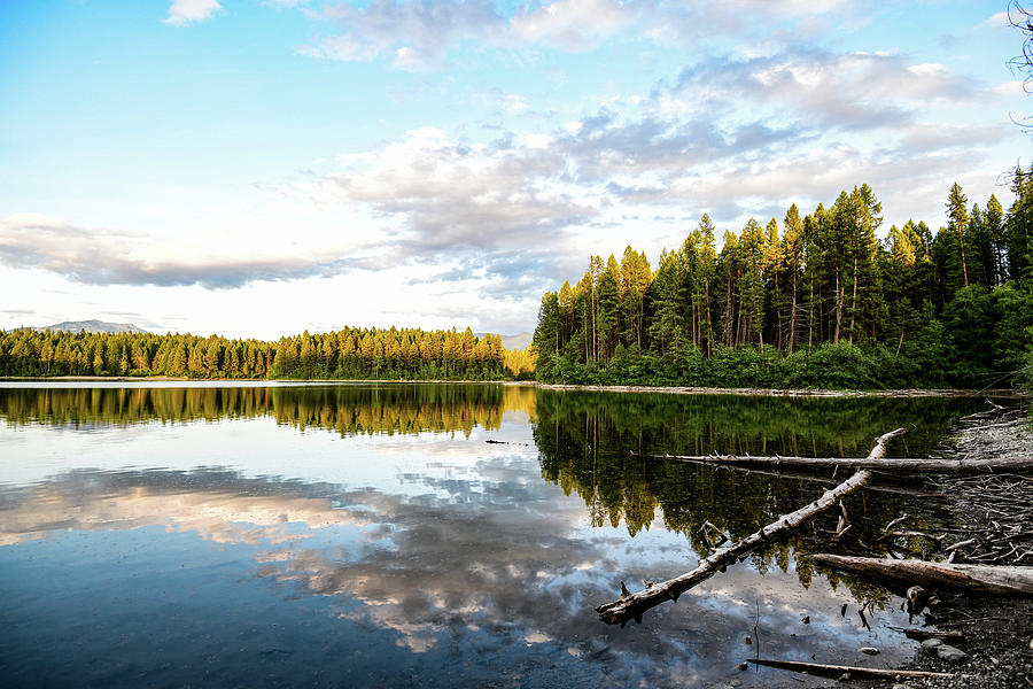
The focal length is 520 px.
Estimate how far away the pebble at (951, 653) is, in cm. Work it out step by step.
Opposite edges: (936, 647), (966, 657)
True size ~ 37.1 cm
Size in the image = sqrt((966 - 936)**2 + (657 - 647)**2) = 32 px
Distance = focal length * true size / size in the image = 520 * 37.1 / 32 = 602.9 cm
